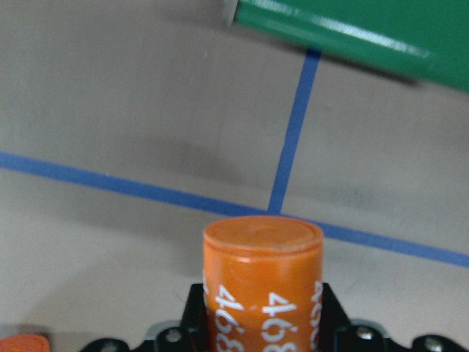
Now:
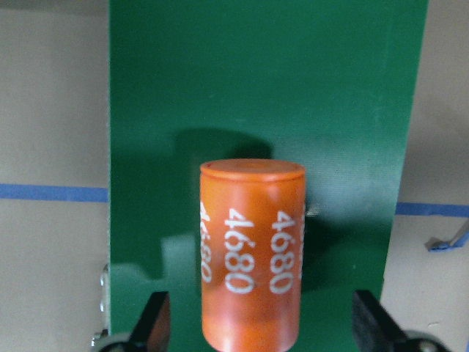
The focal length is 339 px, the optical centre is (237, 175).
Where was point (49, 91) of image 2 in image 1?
out of view
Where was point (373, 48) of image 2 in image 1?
out of view
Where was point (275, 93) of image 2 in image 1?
out of view
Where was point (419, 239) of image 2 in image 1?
out of view
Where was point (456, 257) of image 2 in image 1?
out of view
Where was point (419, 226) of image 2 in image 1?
out of view
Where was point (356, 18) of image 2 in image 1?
out of view
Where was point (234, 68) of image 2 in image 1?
out of view
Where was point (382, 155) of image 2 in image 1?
out of view
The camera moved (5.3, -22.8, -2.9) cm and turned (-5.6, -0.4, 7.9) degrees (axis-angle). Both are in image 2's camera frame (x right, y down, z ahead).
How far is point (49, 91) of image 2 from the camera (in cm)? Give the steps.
Same point in image 1: out of view, so can't triangulate
Depth by eye ≈ 21.6 cm
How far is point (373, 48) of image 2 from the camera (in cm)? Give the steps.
Same point in image 1: out of view, so can't triangulate
Depth by eye ≈ 16.4 cm
